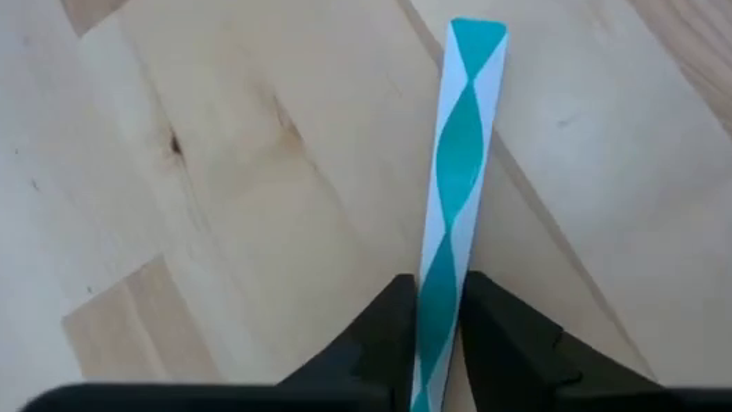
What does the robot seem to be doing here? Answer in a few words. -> Grasping a patterned strip
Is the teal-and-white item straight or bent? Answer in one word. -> Straight
For the surface at (592, 68) and the surface at (10, 206), which is farther from the camera? -> the surface at (10, 206)
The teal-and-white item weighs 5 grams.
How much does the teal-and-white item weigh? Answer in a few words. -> 5 grams
i need the depth for the surface at (725, 242) -> approximately 78 mm
Which one is less deep in the scene, the surface at (341, 366) or the surface at (165, 176)? -> the surface at (341, 366)
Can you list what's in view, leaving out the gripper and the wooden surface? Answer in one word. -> Strip
Is the teal-and-white striped handle located at (452, 201) at less than 220 mm from the camera? -> yes
